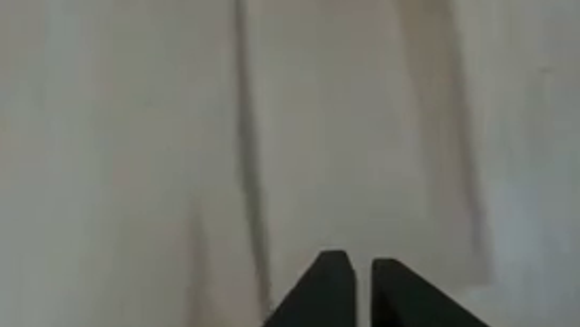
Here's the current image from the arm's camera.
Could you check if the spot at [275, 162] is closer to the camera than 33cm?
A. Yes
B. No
A
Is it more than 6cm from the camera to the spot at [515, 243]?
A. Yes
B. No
A
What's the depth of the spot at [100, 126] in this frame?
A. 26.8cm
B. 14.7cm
B
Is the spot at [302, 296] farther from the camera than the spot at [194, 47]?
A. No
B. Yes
A
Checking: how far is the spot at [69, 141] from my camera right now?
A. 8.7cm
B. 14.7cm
B
